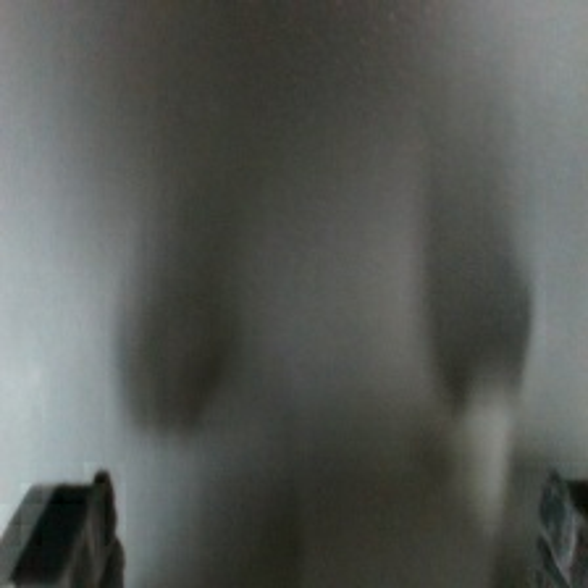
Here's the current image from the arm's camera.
How do pixel (64, 148) and pixel (455, 489) compare, which is closer to the camera? Pixel (64, 148)
What's the distance to pixel (124, 513) from the camera position? A rough figure will do. Say it as you would aloud. Ten centimetres
Please compute the straight-line distance between pixel (124, 513) and pixel (455, 489). A rough figure will do. Say it as you would aloud. Eight centimetres
At what distance from the camera does pixel (234, 536) appear? A rough figure will do. Say it as you would aloud. Ten centimetres
How far is pixel (450, 305) from me, looking through this camera? A rough figure will do. Say it as you would aloud. Nine centimetres
What's the camera's distance to pixel (269, 402)? A rough figure will do. Say it as you would aloud. Nine centimetres
